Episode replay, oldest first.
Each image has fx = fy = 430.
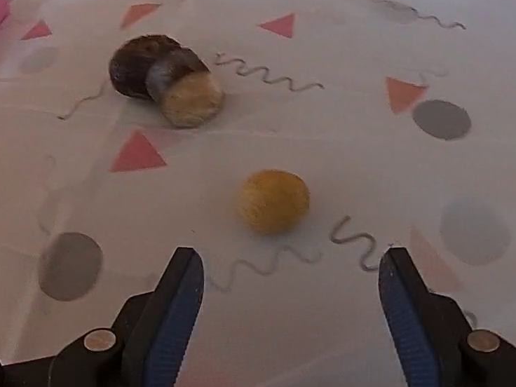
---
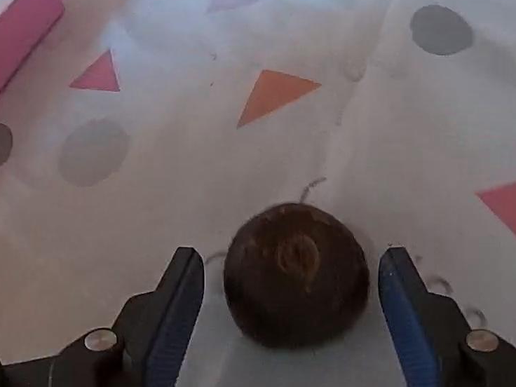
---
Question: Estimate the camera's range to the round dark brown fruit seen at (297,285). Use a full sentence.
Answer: From the lens, the round dark brown fruit seen at (297,285) is about 11.2cm away.

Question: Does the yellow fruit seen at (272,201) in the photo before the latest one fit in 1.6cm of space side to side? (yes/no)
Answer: no

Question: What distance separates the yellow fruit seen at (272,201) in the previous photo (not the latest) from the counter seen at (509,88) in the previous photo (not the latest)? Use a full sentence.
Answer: Taking depth into account, the yellow fruit seen at (272,201) in the previous photo (not the latest) and the counter seen at (509,88) in the previous photo (not the latest) are 15.4cm apart.

